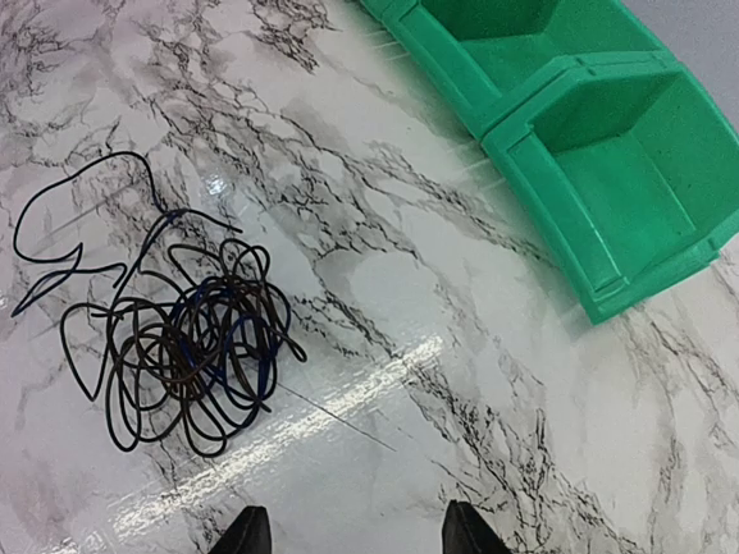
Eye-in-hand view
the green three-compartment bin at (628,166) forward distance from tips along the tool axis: 23 centimeters
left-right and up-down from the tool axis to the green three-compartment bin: 21 centimeters to the right, then 6 centimeters up
